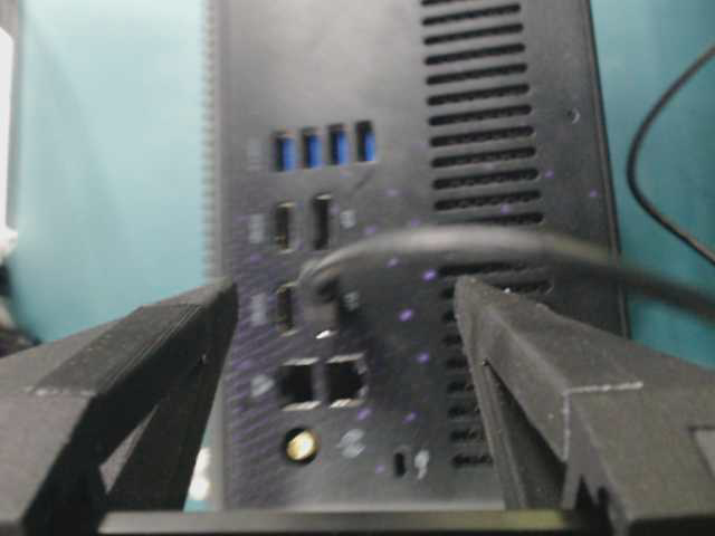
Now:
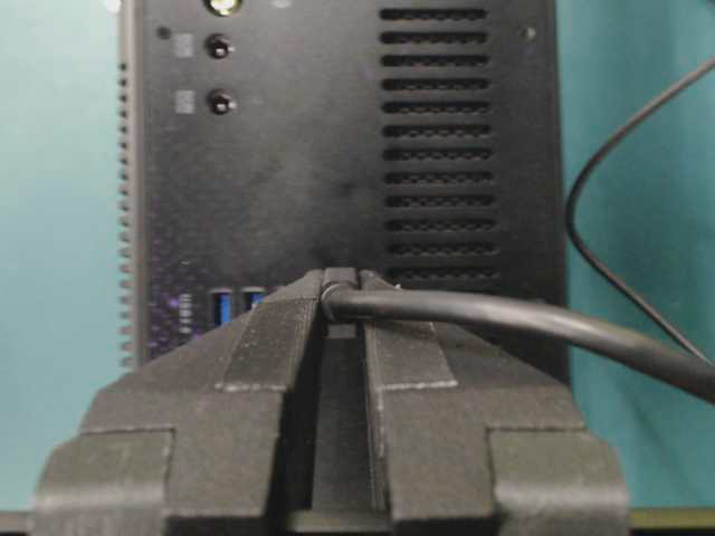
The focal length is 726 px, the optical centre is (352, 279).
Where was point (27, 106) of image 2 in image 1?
[178, 124]
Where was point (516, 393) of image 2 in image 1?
on the gripper
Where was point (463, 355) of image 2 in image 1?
on the gripper
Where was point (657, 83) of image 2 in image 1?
out of view
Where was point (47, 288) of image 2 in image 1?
[194, 273]
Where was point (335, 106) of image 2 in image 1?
out of view
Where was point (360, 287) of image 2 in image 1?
on the gripper
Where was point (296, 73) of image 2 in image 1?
out of view
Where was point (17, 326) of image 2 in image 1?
hidden
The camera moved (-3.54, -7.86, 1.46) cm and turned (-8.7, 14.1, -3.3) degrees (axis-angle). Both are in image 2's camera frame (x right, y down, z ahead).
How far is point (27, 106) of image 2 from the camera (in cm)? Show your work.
In image 1: (178, 124)
Lens distortion: small
Corrected for the turn = (178, 124) rotated by (8.7, -14.1, 3.3) degrees = (-28, -36)
Parallax in y = -36 - 106 = -142 px
Pixels from centre = -36 - 279 = -315 px
Depth = (focal length * move down - pixels from centre * move ahead) / parallax = (726 * (-7.86) - (-315) * 1.46) / (-142) = (-5706.36 - (-459.9)) / (-142) = -5246.46 / (-142) = 36.9 cm
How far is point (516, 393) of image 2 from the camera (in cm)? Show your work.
In image 1: it moves with the camera, so can't triangulate
Estimated depth: about 8.6 cm
